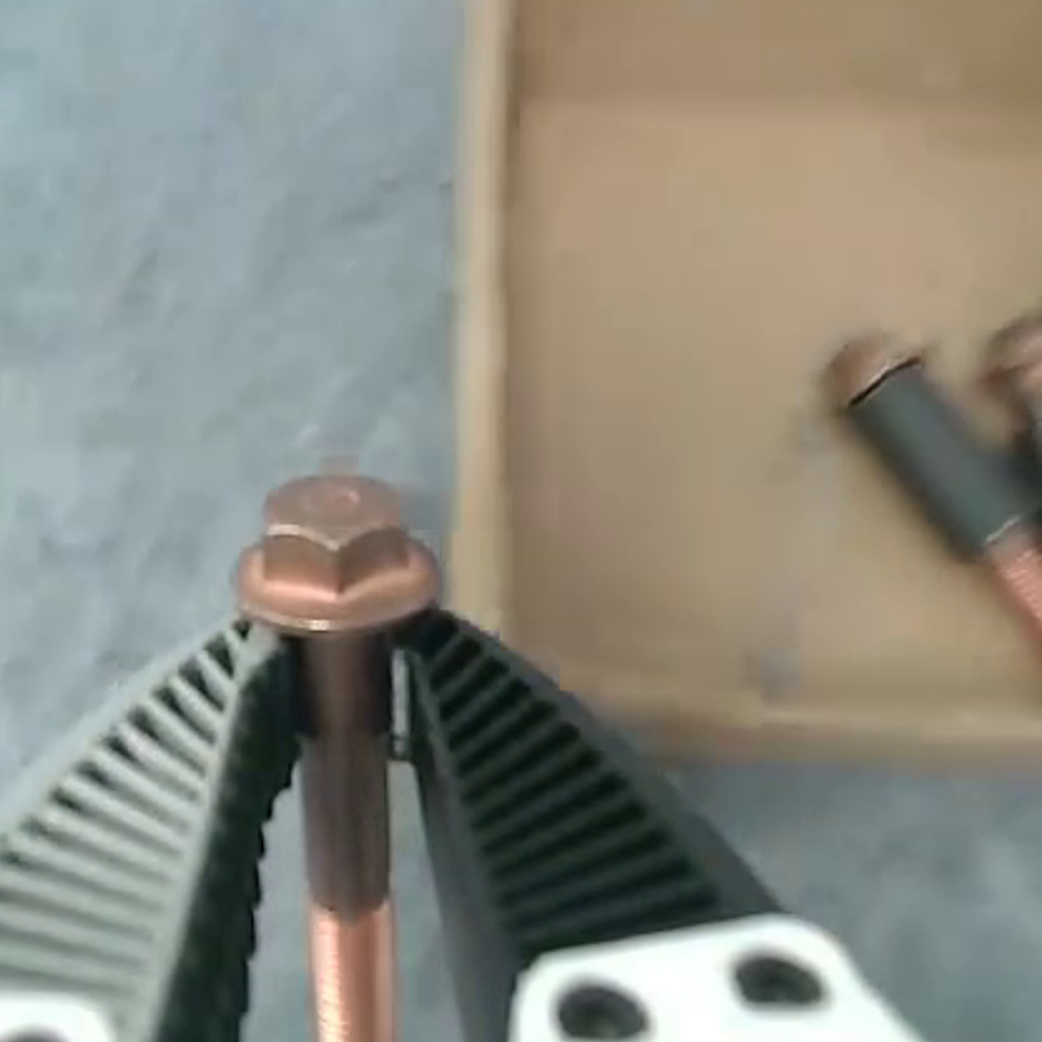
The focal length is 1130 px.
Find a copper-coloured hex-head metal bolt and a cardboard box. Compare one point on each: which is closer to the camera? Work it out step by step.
Copper-coloured hex-head metal bolt: at (960, 483), depth: about 20.1 cm
Cardboard box: at (736, 164), depth: about 25.1 cm
Depths: 20.1 < 25.1
Closer: copper-coloured hex-head metal bolt
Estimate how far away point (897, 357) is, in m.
0.208
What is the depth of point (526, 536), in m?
0.207
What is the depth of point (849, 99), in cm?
25.8
